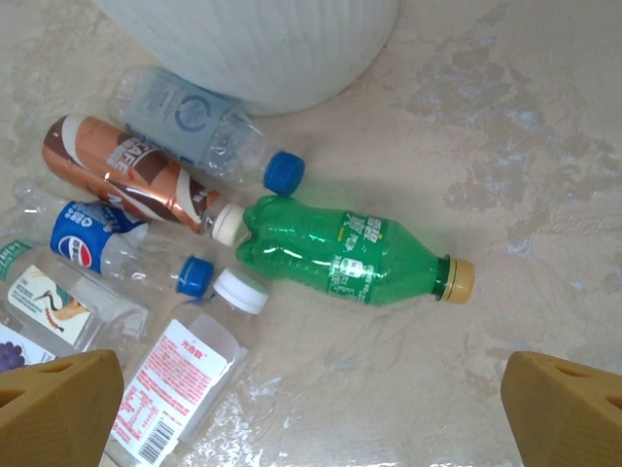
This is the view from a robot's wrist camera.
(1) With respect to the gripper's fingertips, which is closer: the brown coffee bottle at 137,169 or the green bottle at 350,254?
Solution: The green bottle
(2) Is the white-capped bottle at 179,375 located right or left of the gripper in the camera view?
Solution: Left
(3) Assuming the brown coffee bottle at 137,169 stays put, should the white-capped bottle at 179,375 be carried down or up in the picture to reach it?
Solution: Up
